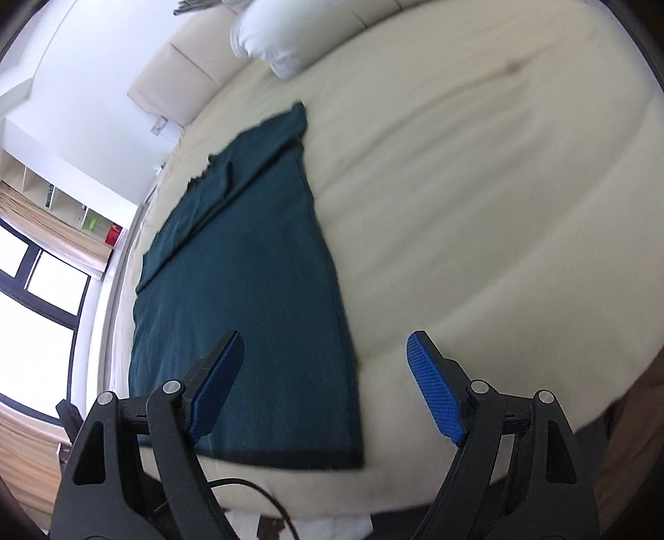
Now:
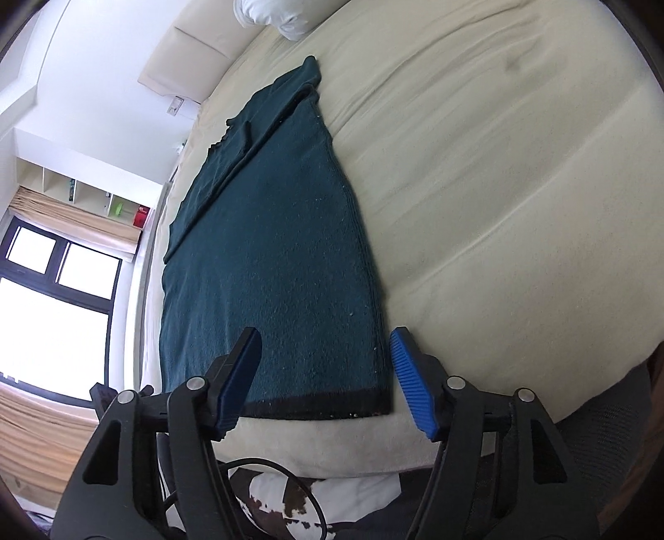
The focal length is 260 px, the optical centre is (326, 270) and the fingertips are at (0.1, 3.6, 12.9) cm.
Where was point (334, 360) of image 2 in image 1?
[311, 423]
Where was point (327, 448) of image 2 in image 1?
[304, 494]
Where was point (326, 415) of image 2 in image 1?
[304, 467]
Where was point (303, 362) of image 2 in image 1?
[281, 420]
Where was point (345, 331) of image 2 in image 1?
[321, 397]
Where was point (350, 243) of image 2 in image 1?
[328, 314]
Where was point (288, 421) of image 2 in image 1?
[268, 469]
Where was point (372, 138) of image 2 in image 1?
[355, 208]
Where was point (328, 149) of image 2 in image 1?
[309, 212]
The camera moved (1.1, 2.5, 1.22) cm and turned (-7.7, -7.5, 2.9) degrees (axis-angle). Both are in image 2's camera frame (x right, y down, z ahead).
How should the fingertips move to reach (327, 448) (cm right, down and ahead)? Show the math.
In image 1: (304, 494)
Lens distortion: too large to triangulate
Depth by eye ≈ 14.3 cm
Right of the camera ≈ 0.0 cm
Down from the camera ≈ 11.8 cm
From the fingertips = (right, down, depth) − fingertips = (0.0, 11.8, 14.3) − (0.1, 3.6, 12.9) = (-0.1, 8.2, 1.4) cm
Between the fingers? no
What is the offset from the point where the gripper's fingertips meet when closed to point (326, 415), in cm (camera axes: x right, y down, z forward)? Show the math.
In image 1: (304, 467)
Lens distortion: too large to triangulate
Depth by eye ≈ 14.9 cm
Right of the camera ≈ 0.0 cm
Down from the camera ≈ 9.3 cm
From the fingertips = (right, down, depth) − fingertips = (0.0, 9.3, 14.9) − (0.1, 3.6, 12.9) = (-0.1, 5.7, 2.0) cm
Between the fingers? no
